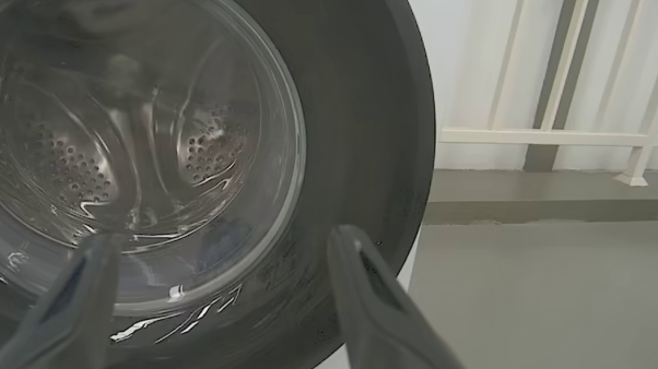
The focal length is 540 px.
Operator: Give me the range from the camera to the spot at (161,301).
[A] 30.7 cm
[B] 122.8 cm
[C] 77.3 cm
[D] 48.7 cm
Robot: [D] 48.7 cm
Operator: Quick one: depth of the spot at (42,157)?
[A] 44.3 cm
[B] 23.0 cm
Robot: [A] 44.3 cm
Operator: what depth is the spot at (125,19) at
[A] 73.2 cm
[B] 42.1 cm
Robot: [B] 42.1 cm
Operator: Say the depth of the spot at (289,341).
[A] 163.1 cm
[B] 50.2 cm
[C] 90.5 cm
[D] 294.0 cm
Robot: [B] 50.2 cm
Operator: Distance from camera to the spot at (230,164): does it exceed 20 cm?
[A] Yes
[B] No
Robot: [A] Yes
